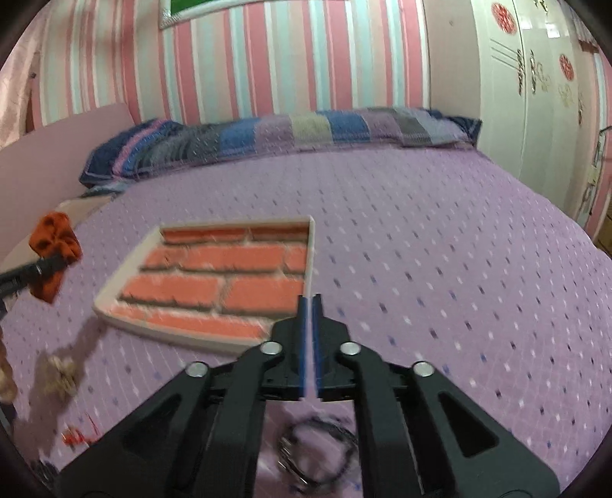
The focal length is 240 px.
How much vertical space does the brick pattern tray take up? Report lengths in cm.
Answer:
3.2 cm
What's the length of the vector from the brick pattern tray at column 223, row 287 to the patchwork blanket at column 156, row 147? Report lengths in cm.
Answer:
108.4 cm
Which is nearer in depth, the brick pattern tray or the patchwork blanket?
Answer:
The brick pattern tray
